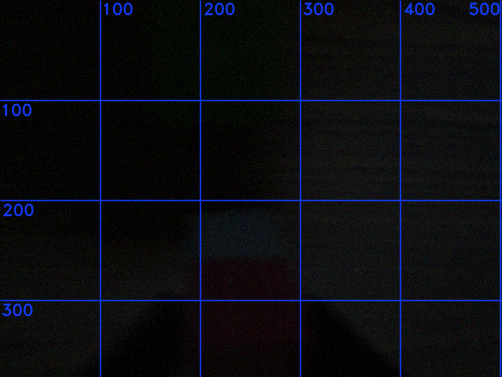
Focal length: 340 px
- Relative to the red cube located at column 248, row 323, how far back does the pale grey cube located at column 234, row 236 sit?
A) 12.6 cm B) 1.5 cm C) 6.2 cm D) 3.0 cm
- D
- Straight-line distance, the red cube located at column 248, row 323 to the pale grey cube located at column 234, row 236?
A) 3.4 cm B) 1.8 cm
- A
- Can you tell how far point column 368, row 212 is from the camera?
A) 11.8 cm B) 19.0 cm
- A
